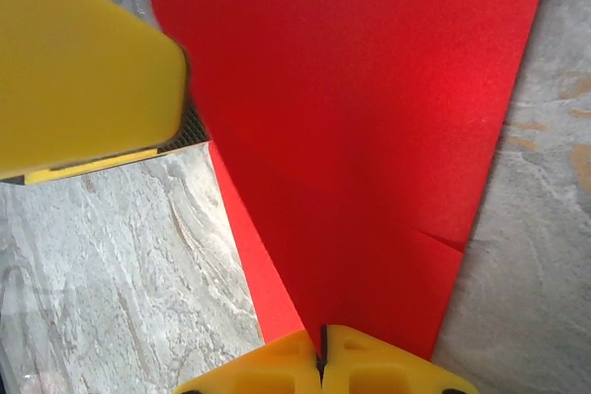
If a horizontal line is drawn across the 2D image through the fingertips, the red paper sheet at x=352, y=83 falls above it.
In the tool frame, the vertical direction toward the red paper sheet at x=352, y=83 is up.
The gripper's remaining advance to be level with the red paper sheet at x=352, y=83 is 0.033 metres.
